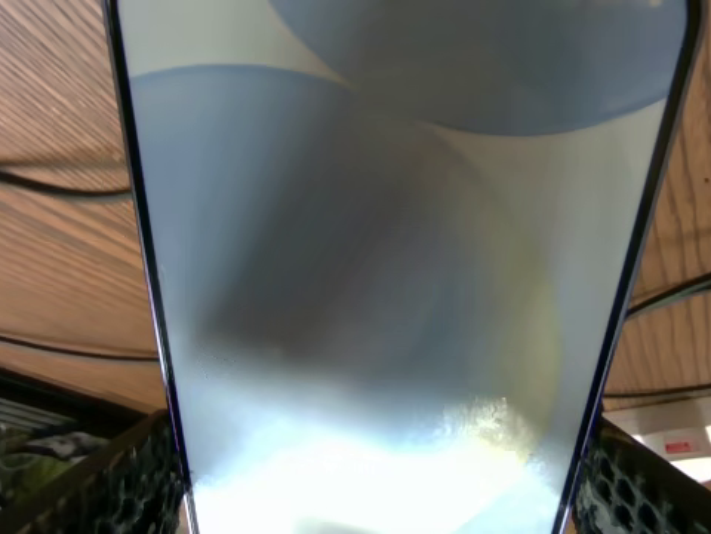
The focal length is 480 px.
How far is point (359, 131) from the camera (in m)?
0.067
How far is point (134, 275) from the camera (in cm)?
23.2
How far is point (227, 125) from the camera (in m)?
0.066
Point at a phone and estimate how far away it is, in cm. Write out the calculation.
Location: (400, 150)
Opposite edges: (145, 267), (634, 267)
Apparent size = 634 - 145 = 489 px
Physical size ≈ 7.5 cm
Depth = focal length · physical size / apparent size = 480 · 7.5 / 489 = 7.4 cm
